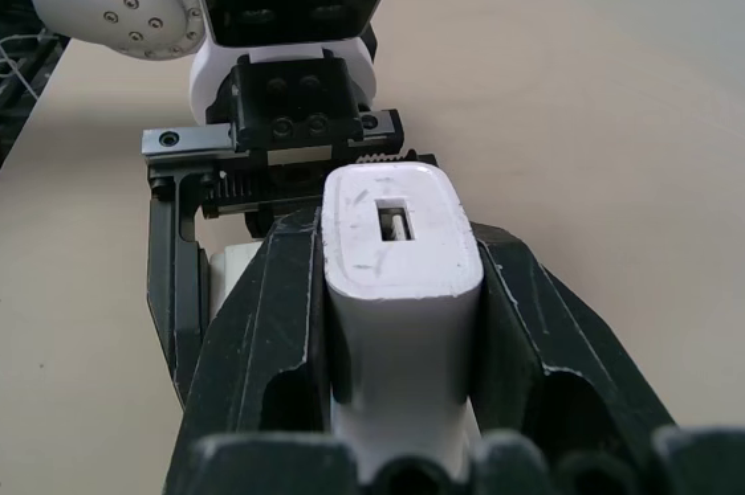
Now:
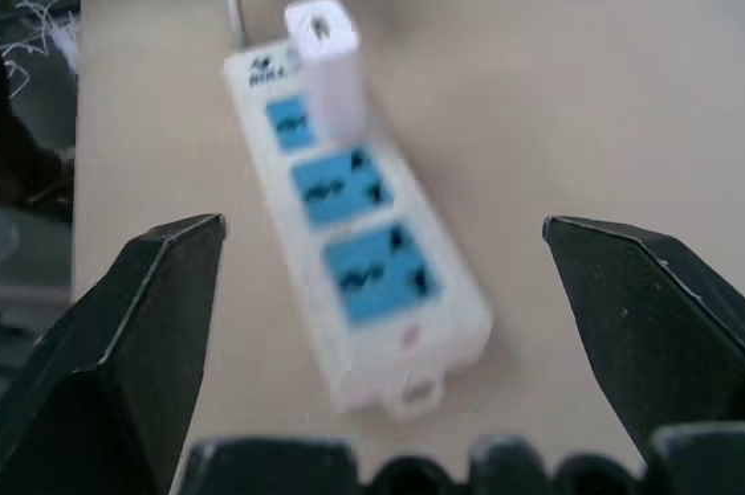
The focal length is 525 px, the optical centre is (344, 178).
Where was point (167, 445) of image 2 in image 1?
on the gripper
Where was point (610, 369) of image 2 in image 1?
on the gripper
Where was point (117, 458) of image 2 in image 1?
on the gripper
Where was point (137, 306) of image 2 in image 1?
on the gripper
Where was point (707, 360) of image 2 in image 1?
on the gripper
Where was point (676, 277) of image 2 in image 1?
on the gripper
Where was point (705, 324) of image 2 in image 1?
on the gripper
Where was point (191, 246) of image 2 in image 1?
on the gripper
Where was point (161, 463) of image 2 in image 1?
on the gripper
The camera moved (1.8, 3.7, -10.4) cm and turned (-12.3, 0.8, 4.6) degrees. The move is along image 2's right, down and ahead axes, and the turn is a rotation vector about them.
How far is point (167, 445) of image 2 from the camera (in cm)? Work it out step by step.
Match in image 1: it moves with the camera, so can't triangulate
Depth by eye ≈ 6.9 cm
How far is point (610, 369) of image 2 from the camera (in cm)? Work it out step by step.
Match in image 1: it moves with the camera, so can't triangulate
Depth by eye ≈ 8.0 cm
